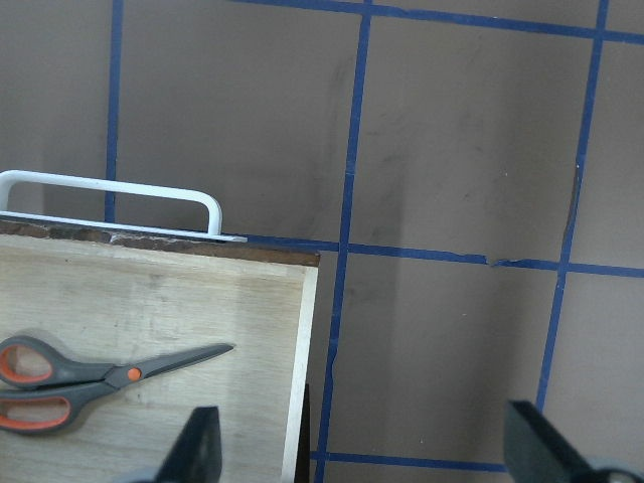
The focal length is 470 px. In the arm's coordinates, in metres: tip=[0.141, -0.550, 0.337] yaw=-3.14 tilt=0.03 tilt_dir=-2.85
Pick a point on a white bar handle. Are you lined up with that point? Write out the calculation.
White bar handle: pixel (12, 176)
Going straight down, the gripper lands at: (328, 269)
Gap right in the picture ≈ -0.232 m
Gap up in the picture ≈ 0.094 m
Picture right, in the arm's axes = (cos(yaw), sin(yaw)) = (cos(-3.14), sin(-3.14)) = (-1.000, -0.002)
Picture up, in the arm's axes = (-sin(yaw), cos(yaw)) = (0.002, -1.000)
Move = gap right × picture right + gap up × picture up = -0.232 × (-1.000, -0.002) + 0.094 × (0.002, -1.000) = (0.232, -0.094) m
Target = tip + move = (0.141, -0.550) + (0.232, -0.094) = (0.373, -0.644) m
Length of the move = √(0.232² + (-0.094)²) = 0.250 m
Lined up (within 0.02 m)? 0.250 ≥ 0.02, so no
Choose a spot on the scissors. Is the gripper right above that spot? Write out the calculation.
Scissors: pixel (54, 394)
Going straight down, the gripper lands at: (328, 269)
Gap right in the picture ≈ -0.222 m
Gap up in the picture ≈ -0.077 m
Picture right, in the arm's axes = (cos(yaw), sin(yaw)) = (cos(-3.14), sin(-3.14)) = (-1.000, -0.002)
Picture up, in the arm's axes = (-sin(yaw), cos(yaw)) = (0.002, -1.000)
Move = gap right × picture right + gap up × picture up = -0.222 × (-1.000, -0.002) + (-0.077) × (0.002, -1.000) = (0.222, 0.077) m
Target = tip + move = (0.141, -0.550) + (0.222, 0.077) = (0.363, -0.473) m
Length of the move = √(0.222² + 0.077²) = 0.235 m
Lined up (within 0.02 m)? 0.235 ≥ 0.02, so no
